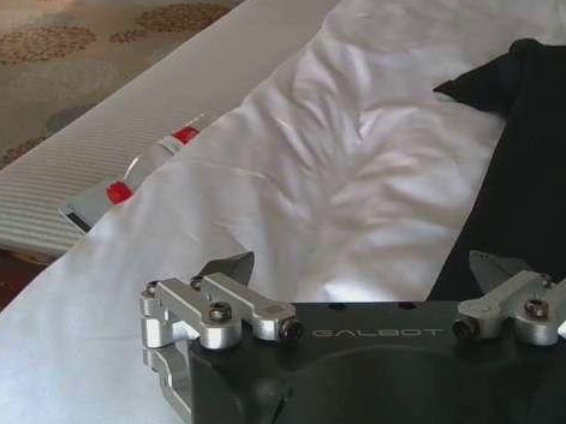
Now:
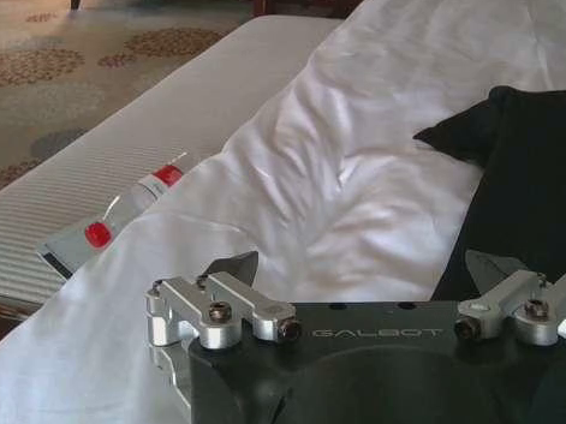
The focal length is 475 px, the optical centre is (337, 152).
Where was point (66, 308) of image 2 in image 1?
[95, 248]
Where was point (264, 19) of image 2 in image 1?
out of view
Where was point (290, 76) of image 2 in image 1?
[305, 40]
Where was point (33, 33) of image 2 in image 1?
[43, 11]
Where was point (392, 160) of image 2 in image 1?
[413, 111]
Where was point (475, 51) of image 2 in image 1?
[493, 9]
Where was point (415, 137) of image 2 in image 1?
[435, 90]
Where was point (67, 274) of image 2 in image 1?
[91, 232]
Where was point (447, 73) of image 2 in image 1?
[466, 30]
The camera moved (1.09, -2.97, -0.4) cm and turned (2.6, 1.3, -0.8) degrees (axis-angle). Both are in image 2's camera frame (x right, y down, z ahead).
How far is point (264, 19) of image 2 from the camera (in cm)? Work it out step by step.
In image 1: out of view, so can't triangulate
Depth ≈ 167.6 cm
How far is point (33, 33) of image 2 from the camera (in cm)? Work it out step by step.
In image 1: (43, 11)
Lens distortion: small
With the camera's turn undone = (43, 11) rotated by (-2.6, -1.3, 0.8) degrees = (34, 28)
Disparity in y = 28 - 33 = -5 px, too small to triangulate
Depth ≈ 289.4 cm
